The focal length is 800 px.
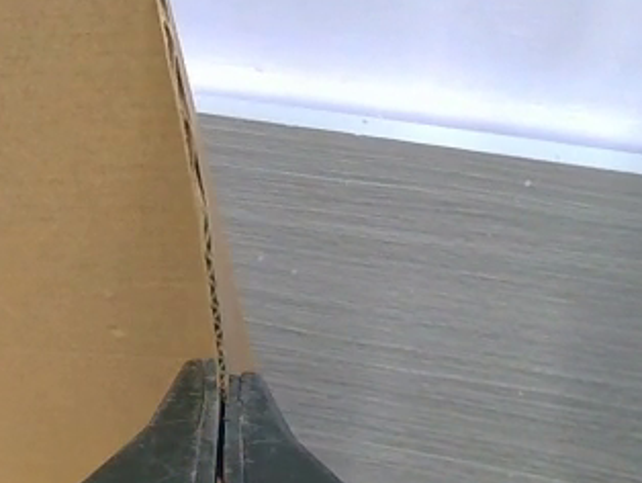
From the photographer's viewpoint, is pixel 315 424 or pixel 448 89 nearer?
pixel 315 424

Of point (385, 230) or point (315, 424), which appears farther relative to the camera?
point (385, 230)

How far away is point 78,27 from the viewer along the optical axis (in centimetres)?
12.5

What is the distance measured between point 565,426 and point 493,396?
3.4 centimetres

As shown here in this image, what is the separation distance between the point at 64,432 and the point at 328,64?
331 millimetres

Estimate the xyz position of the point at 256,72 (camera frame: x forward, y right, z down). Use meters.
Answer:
(0.527, -0.043, -0.109)

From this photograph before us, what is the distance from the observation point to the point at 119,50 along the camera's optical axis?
127mm

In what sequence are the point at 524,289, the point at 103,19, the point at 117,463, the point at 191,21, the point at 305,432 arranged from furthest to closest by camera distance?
the point at 191,21
the point at 524,289
the point at 305,432
the point at 103,19
the point at 117,463

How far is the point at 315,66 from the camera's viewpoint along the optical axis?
515 millimetres

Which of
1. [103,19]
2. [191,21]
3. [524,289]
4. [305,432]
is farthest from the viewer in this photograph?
[191,21]

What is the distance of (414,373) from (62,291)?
0.240m

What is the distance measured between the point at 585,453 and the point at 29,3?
0.320 meters

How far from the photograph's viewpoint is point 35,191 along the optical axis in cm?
15.5

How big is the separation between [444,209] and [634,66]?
13.3 centimetres

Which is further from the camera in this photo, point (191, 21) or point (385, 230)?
point (191, 21)

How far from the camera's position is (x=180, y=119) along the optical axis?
137 millimetres

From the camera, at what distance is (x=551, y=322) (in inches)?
16.16

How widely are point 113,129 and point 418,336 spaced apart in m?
0.286

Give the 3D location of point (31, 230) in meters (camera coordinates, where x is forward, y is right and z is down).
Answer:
(0.166, -0.062, -0.002)

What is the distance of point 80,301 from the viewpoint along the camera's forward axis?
0.185 meters

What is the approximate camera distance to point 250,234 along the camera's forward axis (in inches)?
17.69

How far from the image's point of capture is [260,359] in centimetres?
39.7

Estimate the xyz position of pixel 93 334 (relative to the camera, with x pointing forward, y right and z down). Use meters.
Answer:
(0.195, -0.057, 0.023)
